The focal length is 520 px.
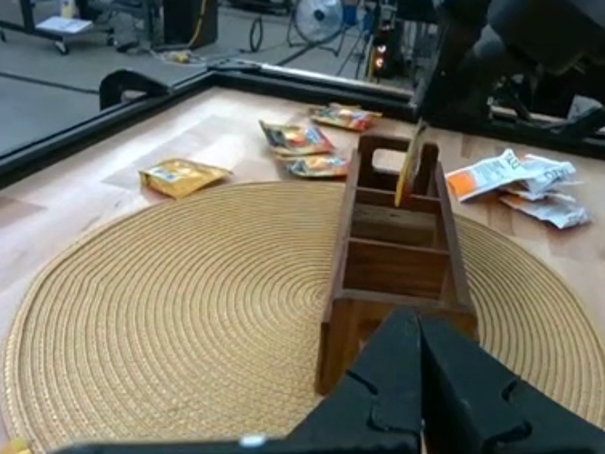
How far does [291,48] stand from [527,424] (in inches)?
141.12

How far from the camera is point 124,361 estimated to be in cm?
28.9

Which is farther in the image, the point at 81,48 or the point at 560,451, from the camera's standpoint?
the point at 81,48

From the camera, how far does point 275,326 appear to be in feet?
1.05

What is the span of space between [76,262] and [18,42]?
444.5 centimetres

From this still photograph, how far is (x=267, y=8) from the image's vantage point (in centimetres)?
387.1

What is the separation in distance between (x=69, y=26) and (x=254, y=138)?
12.078ft

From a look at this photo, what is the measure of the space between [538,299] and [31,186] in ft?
1.38

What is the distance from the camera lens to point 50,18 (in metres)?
3.97

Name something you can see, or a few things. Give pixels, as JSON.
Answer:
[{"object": "packet", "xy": [413, 167]}]

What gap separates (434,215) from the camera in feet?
1.24

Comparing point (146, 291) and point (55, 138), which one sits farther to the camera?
point (55, 138)

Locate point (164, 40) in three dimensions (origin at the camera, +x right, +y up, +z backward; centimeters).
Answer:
(-94.1, 129.3, -381.7)

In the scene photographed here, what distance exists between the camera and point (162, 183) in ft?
1.54

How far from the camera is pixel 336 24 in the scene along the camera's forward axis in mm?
3399

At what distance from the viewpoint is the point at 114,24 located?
393.0cm

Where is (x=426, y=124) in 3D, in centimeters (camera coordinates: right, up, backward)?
(8.3, 6.8, -34.0)

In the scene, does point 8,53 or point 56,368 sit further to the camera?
point 8,53
